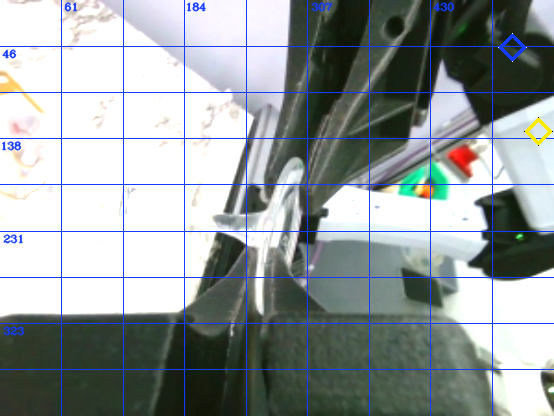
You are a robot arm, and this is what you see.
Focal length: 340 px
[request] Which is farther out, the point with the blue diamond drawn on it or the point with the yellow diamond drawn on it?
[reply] the point with the yellow diamond drawn on it
